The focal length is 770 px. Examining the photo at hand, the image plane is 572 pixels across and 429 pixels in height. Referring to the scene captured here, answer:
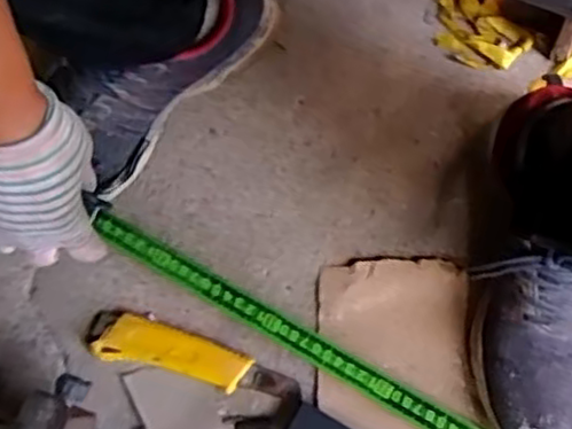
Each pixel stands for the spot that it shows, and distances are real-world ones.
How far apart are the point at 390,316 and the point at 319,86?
217 mm

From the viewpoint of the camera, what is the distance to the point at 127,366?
636 millimetres

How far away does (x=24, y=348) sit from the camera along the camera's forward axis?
2.150 feet

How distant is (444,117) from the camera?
2.202ft

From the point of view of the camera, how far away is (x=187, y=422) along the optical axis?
2.016ft

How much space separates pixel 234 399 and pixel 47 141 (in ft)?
0.842

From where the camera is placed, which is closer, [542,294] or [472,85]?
[542,294]

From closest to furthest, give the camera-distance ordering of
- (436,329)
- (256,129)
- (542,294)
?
1. (542,294)
2. (436,329)
3. (256,129)

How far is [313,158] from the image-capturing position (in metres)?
0.676

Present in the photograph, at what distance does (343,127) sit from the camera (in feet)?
2.233

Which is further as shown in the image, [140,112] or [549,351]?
[140,112]

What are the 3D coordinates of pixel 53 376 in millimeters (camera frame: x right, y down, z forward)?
(-190, 133, 650)

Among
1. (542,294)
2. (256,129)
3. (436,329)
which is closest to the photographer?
(542,294)

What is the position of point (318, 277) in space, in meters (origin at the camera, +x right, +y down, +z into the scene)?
(0.027, 0.052, 0.643)

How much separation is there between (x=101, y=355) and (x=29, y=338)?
68mm

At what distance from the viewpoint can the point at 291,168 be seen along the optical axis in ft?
2.221

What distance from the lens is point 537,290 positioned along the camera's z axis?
542 millimetres

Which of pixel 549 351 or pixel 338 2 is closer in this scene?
pixel 549 351

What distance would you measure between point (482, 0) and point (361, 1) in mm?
110

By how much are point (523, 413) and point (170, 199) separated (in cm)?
33.8

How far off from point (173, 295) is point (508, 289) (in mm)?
275

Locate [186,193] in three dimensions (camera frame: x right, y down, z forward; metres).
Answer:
(-0.086, -0.018, 0.677)

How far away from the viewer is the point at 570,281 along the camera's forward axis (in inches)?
21.14
